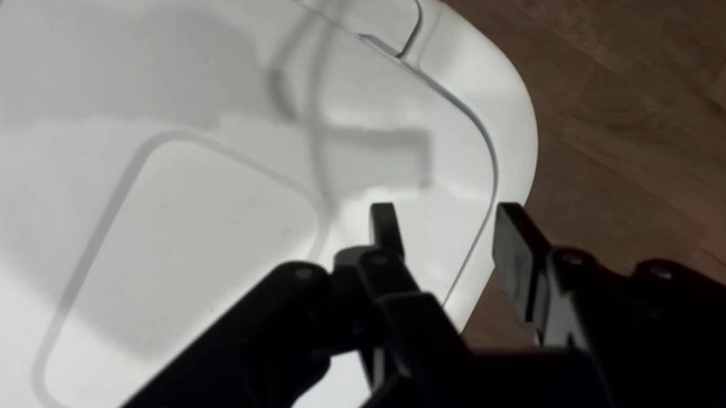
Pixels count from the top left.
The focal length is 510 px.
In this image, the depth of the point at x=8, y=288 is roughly 25.5 cm.
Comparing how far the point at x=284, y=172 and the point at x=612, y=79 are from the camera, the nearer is the point at x=284, y=172.
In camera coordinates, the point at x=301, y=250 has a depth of 26.8 cm.
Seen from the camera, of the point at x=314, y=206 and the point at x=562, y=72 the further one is the point at x=562, y=72.
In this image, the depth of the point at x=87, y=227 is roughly 25.6 cm.
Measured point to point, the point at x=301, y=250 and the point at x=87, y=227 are 10.7 cm apart.
